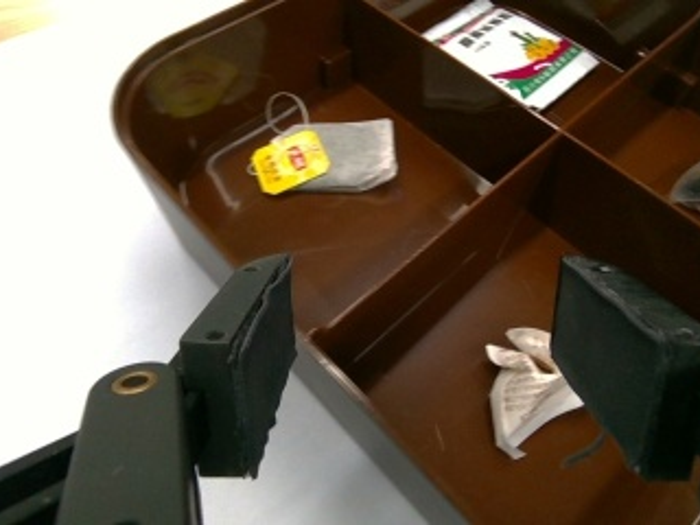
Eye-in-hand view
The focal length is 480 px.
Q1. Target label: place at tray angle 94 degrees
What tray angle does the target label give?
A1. The label gives a tray angle of 94 degrees.

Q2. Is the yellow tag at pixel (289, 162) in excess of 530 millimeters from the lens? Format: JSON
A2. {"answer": false}

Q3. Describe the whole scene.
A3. A dark gripper with two jaws is held over a brown plastic tray divided into compartments, which sits on a white surface. One compartment holds a tea bag with a yellow tag, and another holds a crumpled whitish piece. A printed packet with red, green and yellow on it lies in a compartment further back.

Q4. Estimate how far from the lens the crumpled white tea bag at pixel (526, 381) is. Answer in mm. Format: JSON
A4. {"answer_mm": 160}

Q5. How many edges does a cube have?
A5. Twelve edges

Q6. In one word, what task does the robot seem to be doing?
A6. Sorting

